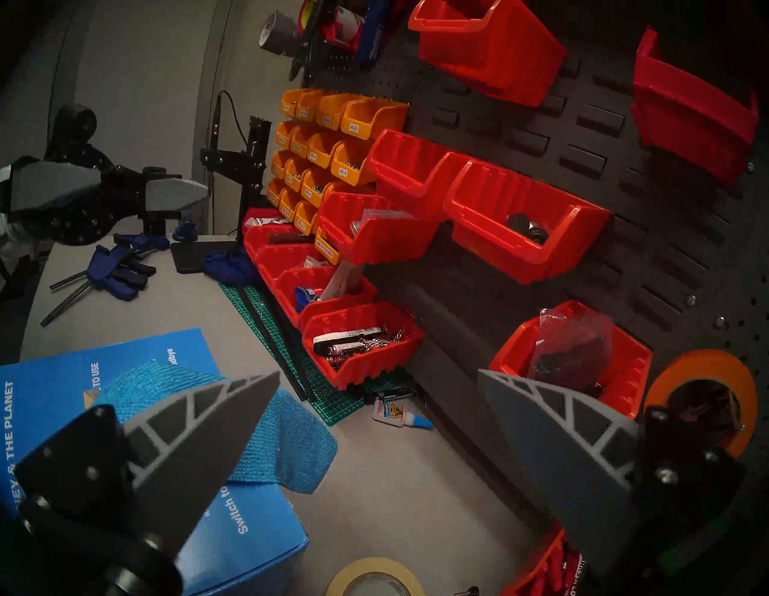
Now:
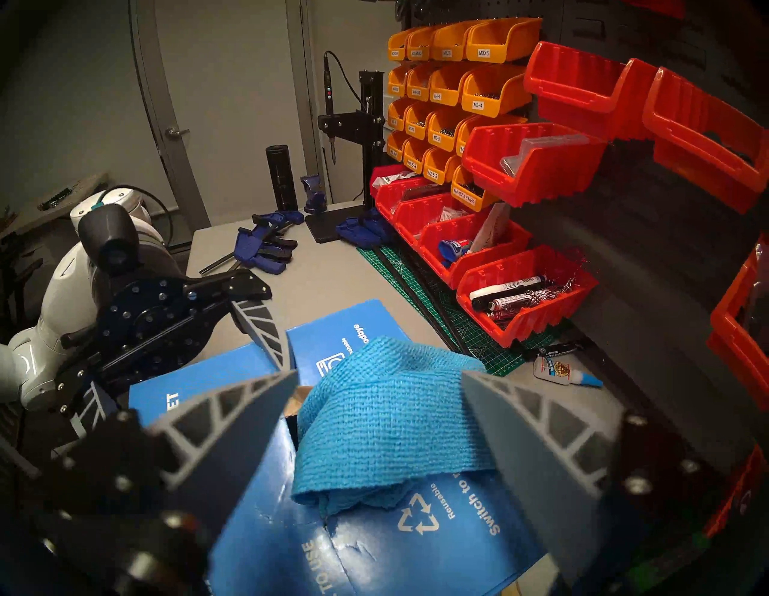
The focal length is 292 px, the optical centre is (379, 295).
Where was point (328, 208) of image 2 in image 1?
[199, 239]
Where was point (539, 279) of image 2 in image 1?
[379, 330]
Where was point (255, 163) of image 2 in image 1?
hidden
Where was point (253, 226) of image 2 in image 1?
[112, 245]
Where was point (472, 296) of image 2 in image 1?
[316, 340]
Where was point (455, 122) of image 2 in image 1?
[325, 182]
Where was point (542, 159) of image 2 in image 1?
[377, 228]
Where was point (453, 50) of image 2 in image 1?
[332, 119]
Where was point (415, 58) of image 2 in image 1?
[302, 117]
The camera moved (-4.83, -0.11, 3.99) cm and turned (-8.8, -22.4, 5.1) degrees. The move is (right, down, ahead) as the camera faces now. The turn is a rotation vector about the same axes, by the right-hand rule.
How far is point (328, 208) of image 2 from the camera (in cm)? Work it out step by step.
Match in image 1: (199, 239)
Lens distortion: too large to triangulate
Depth by eye ~ 89.5 cm
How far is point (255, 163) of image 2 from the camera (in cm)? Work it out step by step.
Match in image 1: hidden, so can't triangulate
Depth by eye ~ 209.3 cm
